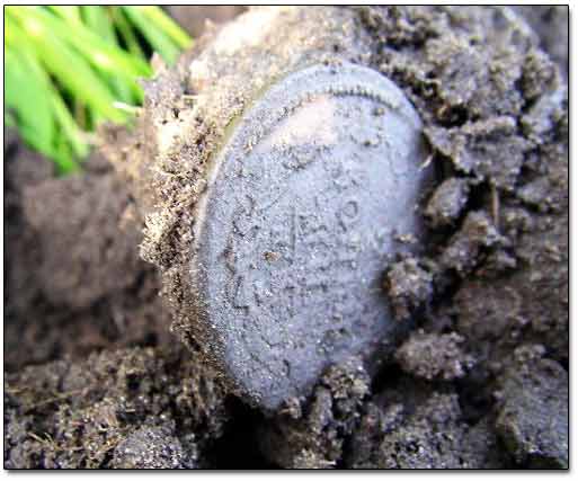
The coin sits 0.059 metres from the camera.
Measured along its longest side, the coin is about 0.023 metres.
